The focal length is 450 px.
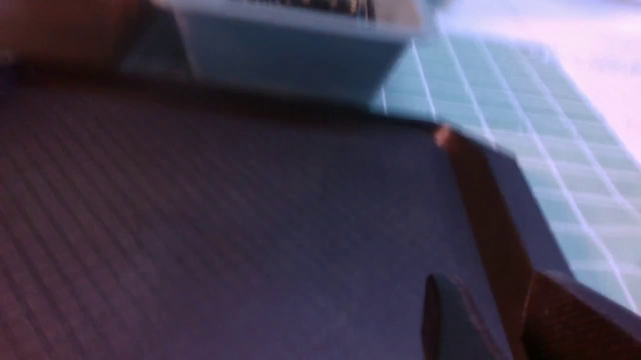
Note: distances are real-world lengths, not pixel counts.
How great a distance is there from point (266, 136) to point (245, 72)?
8.7 cm

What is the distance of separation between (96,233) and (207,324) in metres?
0.085

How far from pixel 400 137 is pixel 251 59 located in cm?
14.0

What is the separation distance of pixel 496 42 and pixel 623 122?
180 mm

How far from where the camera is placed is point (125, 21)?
1.328 feet

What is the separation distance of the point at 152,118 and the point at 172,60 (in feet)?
0.316

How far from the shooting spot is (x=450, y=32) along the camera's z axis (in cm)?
57.5

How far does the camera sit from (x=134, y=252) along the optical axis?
0.804 feet

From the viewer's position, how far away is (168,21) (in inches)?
17.87

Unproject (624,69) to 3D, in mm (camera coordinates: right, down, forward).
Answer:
(380, -153, 587)

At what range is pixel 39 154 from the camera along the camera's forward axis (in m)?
0.286

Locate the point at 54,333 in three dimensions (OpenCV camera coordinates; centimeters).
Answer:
(-12.4, 6.6, 20.6)

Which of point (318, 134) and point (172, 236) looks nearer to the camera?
point (172, 236)

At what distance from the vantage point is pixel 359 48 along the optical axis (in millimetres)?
363

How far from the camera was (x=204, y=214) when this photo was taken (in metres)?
0.273

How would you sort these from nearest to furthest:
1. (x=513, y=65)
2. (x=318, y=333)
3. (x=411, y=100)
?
(x=318, y=333) < (x=411, y=100) < (x=513, y=65)

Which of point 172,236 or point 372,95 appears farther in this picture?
point 372,95

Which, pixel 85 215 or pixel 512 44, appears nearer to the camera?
pixel 85 215

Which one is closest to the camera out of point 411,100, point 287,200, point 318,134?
point 287,200

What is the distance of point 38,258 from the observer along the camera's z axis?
23.3 cm

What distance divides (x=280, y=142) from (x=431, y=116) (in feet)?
0.512

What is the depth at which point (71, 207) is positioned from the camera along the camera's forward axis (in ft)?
0.853

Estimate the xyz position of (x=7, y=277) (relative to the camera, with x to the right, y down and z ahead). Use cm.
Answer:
(-15.7, 4.4, 22.2)
